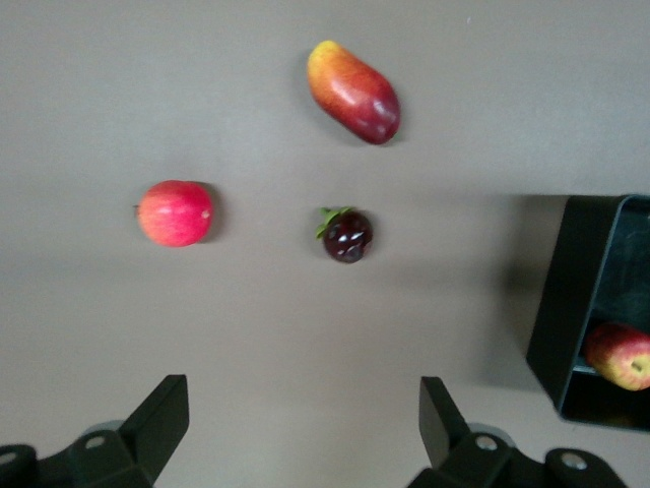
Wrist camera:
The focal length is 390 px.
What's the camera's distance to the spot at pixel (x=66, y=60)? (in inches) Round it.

That's 18 inches.

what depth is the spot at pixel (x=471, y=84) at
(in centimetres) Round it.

44 centimetres.

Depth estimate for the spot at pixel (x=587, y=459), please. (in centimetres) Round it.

10 centimetres, roughly.

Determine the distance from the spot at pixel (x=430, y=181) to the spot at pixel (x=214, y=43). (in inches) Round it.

Estimated: 11 inches.

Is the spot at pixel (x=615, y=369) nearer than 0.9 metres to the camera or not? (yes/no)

Yes.

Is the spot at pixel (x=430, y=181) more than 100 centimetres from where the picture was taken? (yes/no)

No.

